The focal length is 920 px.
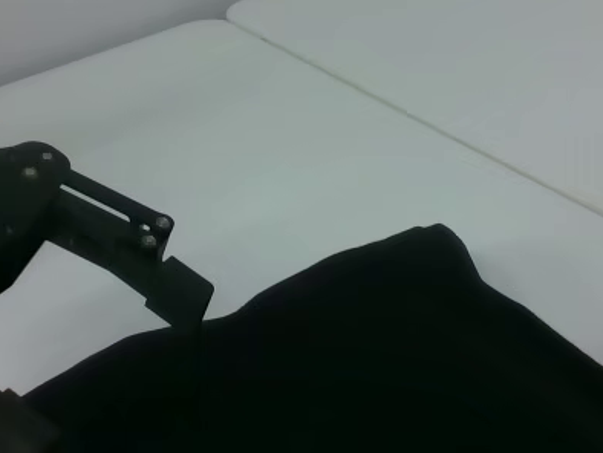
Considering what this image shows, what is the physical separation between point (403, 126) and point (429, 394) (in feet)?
0.761

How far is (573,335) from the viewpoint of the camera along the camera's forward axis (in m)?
0.400

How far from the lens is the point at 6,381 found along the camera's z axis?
1.390 ft

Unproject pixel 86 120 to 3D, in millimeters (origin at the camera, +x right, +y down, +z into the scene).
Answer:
(-150, -74, 642)

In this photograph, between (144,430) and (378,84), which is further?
(378,84)

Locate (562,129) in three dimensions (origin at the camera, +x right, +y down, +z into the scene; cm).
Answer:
(14.9, -5.6, 53.9)

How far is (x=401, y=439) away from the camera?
1.179 ft

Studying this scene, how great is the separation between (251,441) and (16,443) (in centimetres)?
13.9

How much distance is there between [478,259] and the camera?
451 mm

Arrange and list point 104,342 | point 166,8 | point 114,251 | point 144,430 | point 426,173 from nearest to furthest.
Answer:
point 114,251, point 144,430, point 104,342, point 426,173, point 166,8

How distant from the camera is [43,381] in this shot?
0.421m

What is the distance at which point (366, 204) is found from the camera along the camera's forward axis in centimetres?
50.4

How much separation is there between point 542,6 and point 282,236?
315 millimetres

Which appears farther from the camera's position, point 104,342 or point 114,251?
point 104,342

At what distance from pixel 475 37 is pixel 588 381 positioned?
34.4cm

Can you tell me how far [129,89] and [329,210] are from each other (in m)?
0.238

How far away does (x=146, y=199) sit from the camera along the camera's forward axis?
54.1cm

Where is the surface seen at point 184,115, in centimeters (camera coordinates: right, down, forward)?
(-8.0, -7.6, 62.6)

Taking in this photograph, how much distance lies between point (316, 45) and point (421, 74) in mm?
100

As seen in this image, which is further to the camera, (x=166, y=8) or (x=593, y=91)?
(x=166, y=8)

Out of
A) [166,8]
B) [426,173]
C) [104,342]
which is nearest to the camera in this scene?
[104,342]

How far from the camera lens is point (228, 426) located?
37.4 cm

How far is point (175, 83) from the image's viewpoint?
0.671m
